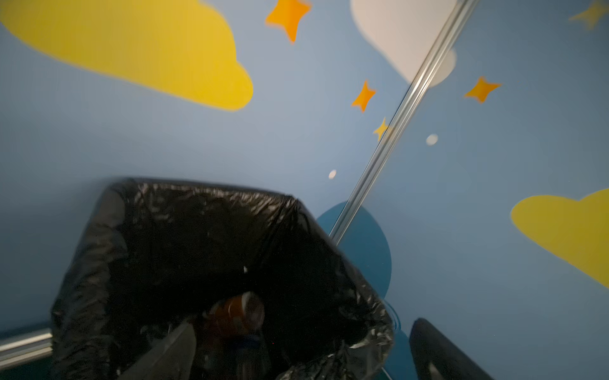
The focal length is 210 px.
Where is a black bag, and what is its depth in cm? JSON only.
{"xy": [197, 230], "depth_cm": 34.2}
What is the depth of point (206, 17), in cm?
25.0
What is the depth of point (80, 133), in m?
0.248
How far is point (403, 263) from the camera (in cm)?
63.2
